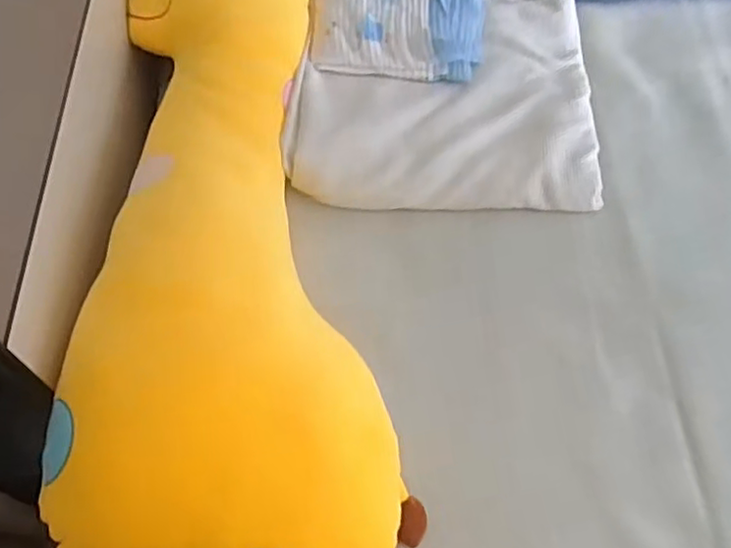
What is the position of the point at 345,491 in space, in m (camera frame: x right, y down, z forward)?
(-0.023, 0.234, 0.701)

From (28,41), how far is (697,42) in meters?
1.112

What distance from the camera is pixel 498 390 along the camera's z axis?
89.7cm

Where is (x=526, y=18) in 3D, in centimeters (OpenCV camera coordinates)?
(27.6, -44.7, 120.1)

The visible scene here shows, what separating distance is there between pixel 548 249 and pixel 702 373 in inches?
10.34

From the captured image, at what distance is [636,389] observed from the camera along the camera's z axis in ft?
2.999

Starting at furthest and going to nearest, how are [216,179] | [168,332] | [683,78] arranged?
[683,78] → [216,179] → [168,332]

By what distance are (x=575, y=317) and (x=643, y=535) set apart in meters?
0.289

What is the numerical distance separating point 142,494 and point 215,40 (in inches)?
27.55

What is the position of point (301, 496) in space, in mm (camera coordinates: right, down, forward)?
(-69, 233, 678)

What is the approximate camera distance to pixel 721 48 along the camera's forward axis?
1246 millimetres

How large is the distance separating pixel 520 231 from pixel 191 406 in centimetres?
56.8

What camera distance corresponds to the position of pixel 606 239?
104.1 centimetres

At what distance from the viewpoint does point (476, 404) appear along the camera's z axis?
89.2 centimetres

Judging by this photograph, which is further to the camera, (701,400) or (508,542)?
(701,400)

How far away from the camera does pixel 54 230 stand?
29.03 inches

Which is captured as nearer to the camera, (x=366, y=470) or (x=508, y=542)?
(x=366, y=470)

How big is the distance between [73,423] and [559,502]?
1.912 feet

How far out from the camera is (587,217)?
1.051 metres

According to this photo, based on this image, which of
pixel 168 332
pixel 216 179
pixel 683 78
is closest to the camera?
pixel 168 332

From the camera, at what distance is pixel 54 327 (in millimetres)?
731

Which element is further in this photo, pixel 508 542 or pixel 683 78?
pixel 683 78

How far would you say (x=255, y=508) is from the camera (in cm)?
67.3
